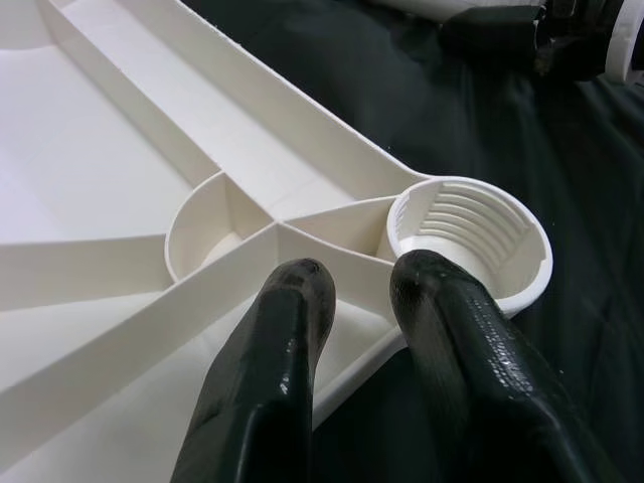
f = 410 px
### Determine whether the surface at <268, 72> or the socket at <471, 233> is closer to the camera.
The socket at <471, 233> is nearer.

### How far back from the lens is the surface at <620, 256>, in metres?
Approximately 0.173 m.

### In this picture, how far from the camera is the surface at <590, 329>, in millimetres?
153 mm from the camera.

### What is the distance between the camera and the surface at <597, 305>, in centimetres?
15.8 cm or so.

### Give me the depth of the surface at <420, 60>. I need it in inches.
It's roughly 10.3 in from the lens.

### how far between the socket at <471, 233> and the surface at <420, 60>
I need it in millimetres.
149 mm

